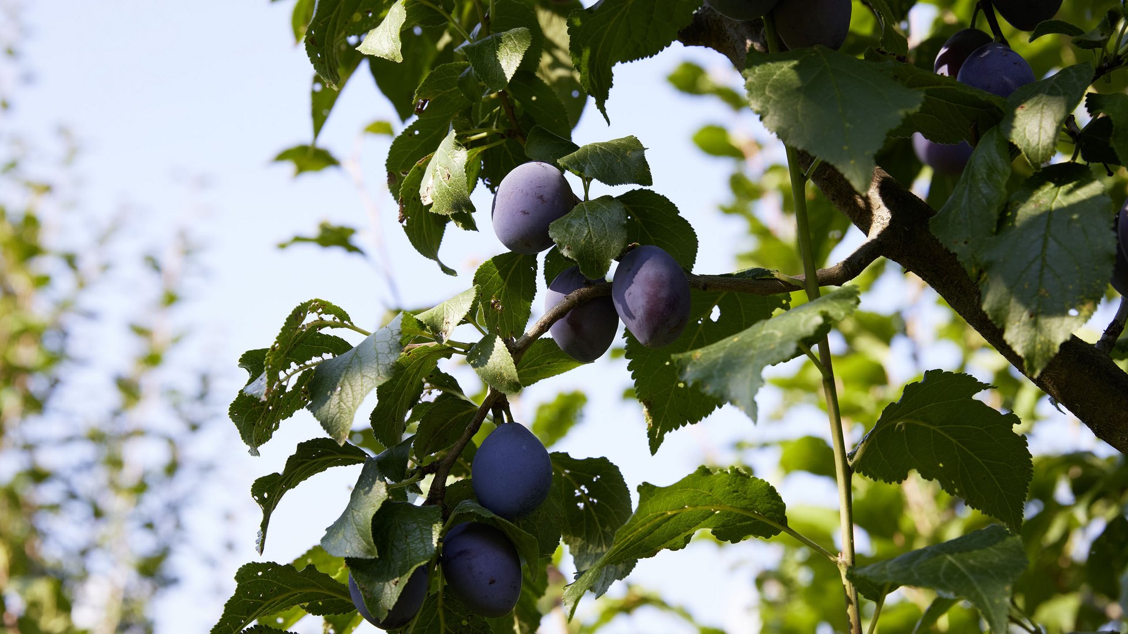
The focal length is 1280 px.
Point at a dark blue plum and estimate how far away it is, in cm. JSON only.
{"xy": [651, 296], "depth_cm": 48.7}
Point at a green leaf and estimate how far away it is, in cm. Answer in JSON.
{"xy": [688, 517], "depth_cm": 51.3}
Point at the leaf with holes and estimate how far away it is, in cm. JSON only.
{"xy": [952, 445], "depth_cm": 53.5}
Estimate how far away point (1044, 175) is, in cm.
45.8
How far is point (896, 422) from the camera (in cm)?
52.7
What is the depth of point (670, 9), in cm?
52.5
